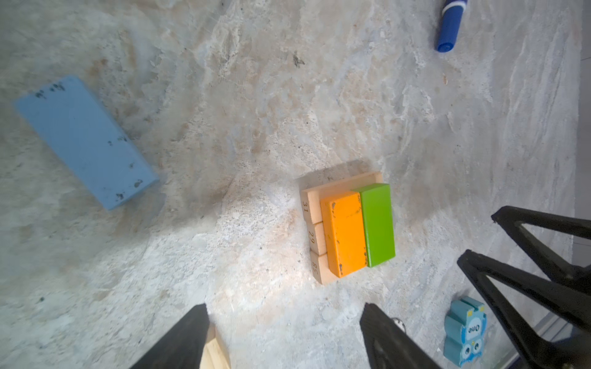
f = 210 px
Laying a cloth over one half of the frame, left or right, which half leaves the blue block seen at <62, 110> covered?
left
To open up the sideways distance to the green bar seen at <376, 204>, should the arm shift left or right as seen by the wrist camera?
left
If a level laser beam moves downward across the image from its top, which of the blue block seen at <62, 110> or the yellow block seen at <341, 206> does it cross first?
the blue block
Leaving out the nearer of the blue block seen at <62, 110> and the green bar seen at <376, 204> to the camera, is the blue block seen at <62, 110> the one left?
no
Suppose both were swapped for identical balls at the same spots. Which ball would appear larger, the blue block seen at <62, 110> or the green bar seen at <376, 204>?
the blue block
Sweeping sideways from the photo's centre, which direction gets you to the blue block seen at <62, 110> before you hit the edge, left or right?
left
